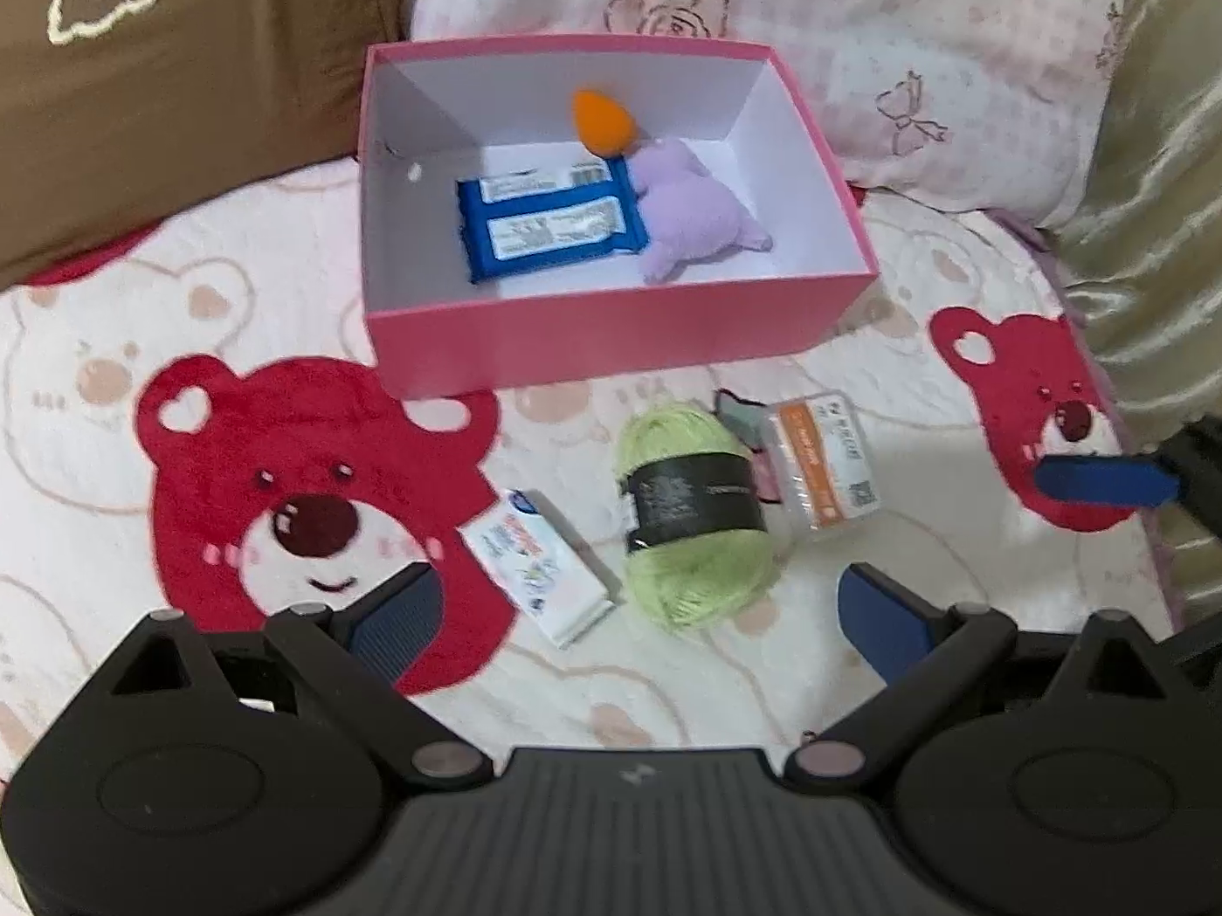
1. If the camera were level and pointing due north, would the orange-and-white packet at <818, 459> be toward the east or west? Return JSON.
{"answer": "east"}
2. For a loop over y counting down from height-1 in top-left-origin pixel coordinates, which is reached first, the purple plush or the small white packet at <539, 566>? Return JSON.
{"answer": "the small white packet"}
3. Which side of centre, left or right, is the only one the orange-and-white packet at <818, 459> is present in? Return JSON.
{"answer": "right"}
